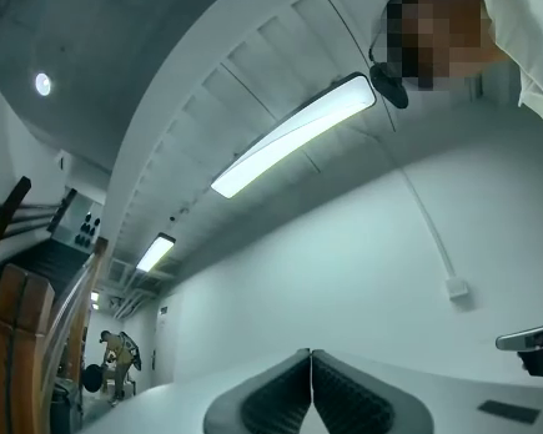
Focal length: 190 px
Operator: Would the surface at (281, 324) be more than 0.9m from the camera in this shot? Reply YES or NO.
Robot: YES
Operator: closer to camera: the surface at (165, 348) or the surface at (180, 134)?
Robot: The surface at (180, 134)
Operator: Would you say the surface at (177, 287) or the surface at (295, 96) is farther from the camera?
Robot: The surface at (177, 287)
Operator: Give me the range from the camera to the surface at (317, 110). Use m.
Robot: 0.97m
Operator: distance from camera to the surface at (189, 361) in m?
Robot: 1.74m
